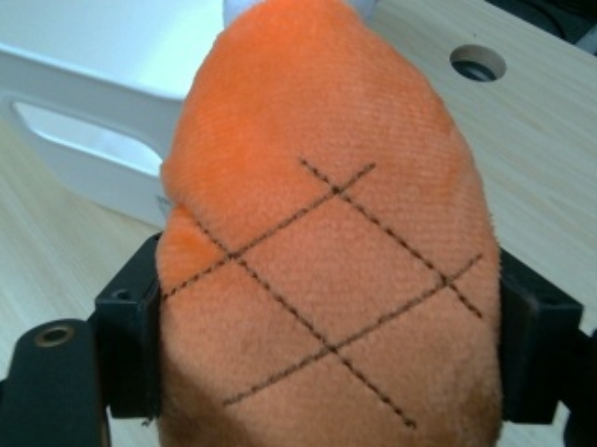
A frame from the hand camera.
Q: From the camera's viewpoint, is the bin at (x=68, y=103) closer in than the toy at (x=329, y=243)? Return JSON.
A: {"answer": false}
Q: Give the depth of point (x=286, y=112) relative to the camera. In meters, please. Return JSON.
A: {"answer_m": 0.071}
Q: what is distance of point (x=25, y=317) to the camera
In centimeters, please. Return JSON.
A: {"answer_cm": 24.8}
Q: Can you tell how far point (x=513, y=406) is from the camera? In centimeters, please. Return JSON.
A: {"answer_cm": 7.4}
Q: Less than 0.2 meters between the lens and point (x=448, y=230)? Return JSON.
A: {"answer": true}
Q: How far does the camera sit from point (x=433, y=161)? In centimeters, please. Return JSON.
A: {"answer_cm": 7.2}
